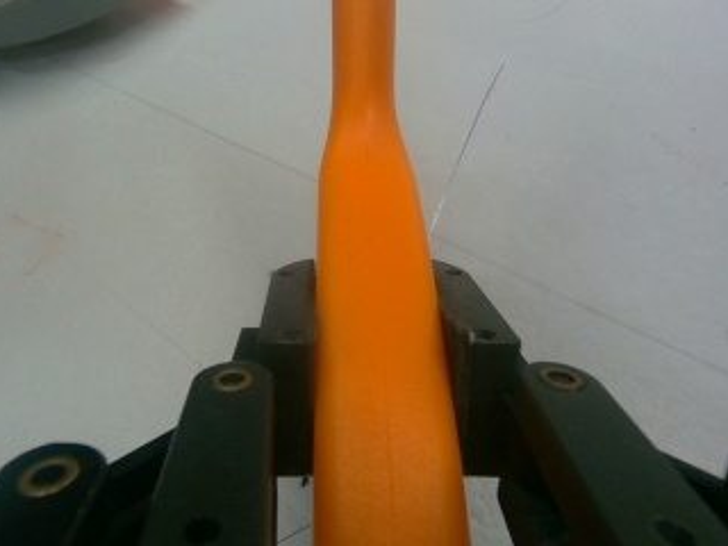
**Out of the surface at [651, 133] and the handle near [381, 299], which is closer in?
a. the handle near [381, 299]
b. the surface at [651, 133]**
a.

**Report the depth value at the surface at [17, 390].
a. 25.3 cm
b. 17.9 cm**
b.

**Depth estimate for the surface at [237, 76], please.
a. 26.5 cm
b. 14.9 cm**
a.

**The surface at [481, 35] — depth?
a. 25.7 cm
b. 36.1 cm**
a.

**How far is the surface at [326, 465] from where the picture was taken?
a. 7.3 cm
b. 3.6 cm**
a.

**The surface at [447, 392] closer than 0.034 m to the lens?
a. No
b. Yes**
a.

